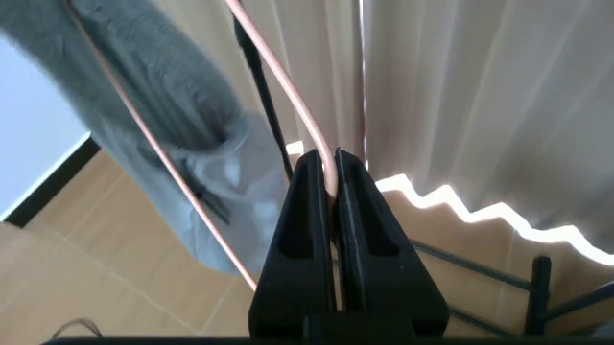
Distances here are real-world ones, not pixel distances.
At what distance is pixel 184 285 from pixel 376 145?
2.745 feet

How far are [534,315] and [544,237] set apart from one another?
255mm

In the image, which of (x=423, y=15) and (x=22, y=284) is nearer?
(x=423, y=15)

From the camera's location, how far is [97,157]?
150.8cm

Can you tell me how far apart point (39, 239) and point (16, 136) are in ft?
1.493

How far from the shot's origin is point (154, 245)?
1.220 metres

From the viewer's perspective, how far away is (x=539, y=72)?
24.83 inches

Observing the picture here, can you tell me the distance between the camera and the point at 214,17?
0.779 meters

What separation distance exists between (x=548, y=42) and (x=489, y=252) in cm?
65.4

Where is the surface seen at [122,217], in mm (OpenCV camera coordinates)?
(-784, 190, 1316)

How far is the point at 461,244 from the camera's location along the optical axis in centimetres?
101.1

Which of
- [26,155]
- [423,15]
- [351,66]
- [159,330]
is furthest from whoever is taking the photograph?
[26,155]

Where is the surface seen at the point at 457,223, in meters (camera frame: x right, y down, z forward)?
(0.506, 0.173, 1.048)

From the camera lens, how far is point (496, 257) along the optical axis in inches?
38.22

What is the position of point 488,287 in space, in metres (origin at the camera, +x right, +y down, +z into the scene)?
(0.548, 0.348, 0.932)

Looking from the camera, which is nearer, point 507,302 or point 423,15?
point 423,15

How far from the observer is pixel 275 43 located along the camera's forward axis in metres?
0.803

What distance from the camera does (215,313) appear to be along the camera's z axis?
3.441 feet

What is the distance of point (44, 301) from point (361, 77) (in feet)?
4.646

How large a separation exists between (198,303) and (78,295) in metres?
0.499

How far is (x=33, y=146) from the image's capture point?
1391 mm

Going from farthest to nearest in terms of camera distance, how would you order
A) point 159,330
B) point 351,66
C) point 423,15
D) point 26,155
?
point 26,155 → point 159,330 → point 351,66 → point 423,15

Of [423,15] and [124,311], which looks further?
[124,311]
